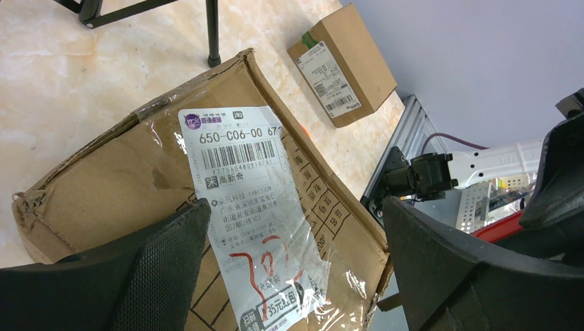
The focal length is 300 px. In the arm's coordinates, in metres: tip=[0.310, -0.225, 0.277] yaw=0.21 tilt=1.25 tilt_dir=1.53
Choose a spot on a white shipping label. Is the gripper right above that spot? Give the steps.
White shipping label: pixel (317, 63)
Where the gripper would land: (264, 211)
Offset right in the image: about 0.210 m
Offset up in the image: about 0.302 m
Image right, in the arm's axes = (cos(yaw), sin(yaw)) = (cos(0.21), sin(0.21)) = (0.978, 0.208)
Image up, in the arm's axes = (-sin(yaw), cos(yaw)) = (-0.208, 0.978)
Move = offset right * image right + offset up * image up = 0.210 * (0.978, 0.208) + 0.302 * (-0.208, 0.978) = (0.143, 0.339) m
New position = tip + move = (0.310, -0.225) + (0.143, 0.339) = (0.453, 0.114) m
Length of the move = sqrt(0.143^2 + 0.339^2) = 0.368 m
Lined up (within 0.02 m)? 0.368 >= 0.02, so no
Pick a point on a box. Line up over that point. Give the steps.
Box: pixel (335, 54)
Where the gripper would land: (264, 211)
Offset right in the image: about 0.215 m
Offset up in the image: about 0.297 m
Image right, in the arm's axes = (cos(yaw), sin(yaw)) = (cos(0.21), sin(0.21)) = (0.978, 0.208)
Image up, in the arm's axes = (-sin(yaw), cos(yaw)) = (-0.208, 0.978)
Move = offset right * image right + offset up * image up = 0.215 * (0.978, 0.208) + 0.297 * (-0.208, 0.978) = (0.148, 0.335) m
New position = tip + move = (0.310, -0.225) + (0.148, 0.335) = (0.458, 0.110) m
Length of the move = sqrt(0.148^2 + 0.335^2) = 0.366 m
Lined up already (within 0.02 m)? 0.366 >= 0.02, so no
